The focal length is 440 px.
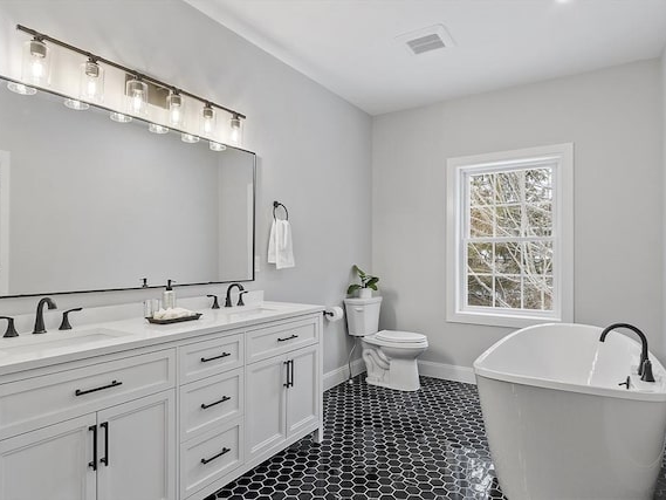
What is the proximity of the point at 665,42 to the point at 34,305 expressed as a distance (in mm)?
4187

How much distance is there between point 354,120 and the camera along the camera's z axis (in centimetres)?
436

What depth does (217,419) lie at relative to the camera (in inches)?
81.9

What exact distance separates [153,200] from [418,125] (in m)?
2.86

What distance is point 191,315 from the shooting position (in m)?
2.20

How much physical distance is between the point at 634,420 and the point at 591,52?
8.86 feet

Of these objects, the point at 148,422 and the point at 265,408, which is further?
the point at 265,408

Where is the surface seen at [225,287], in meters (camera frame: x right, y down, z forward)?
(-0.70, 0.25, 2.87)

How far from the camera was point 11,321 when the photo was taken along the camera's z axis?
1.76 meters

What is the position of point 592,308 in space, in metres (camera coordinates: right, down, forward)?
(2.10, 0.47, 3.57)

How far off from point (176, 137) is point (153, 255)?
70 centimetres

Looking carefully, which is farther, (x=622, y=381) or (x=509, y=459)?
(x=622, y=381)

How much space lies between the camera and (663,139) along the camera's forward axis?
326cm

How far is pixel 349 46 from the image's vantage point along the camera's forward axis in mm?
3194

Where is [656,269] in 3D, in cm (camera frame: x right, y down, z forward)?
(244, 15, 333)

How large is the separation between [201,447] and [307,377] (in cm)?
85

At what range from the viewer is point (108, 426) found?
1.61 metres

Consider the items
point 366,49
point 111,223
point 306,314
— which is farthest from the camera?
point 366,49

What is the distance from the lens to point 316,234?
3757 millimetres

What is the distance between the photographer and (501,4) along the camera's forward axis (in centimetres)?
266

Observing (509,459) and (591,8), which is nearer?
(509,459)

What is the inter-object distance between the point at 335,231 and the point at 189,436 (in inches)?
94.5

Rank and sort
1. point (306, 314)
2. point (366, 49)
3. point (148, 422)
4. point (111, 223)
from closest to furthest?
point (148, 422) < point (111, 223) < point (306, 314) < point (366, 49)
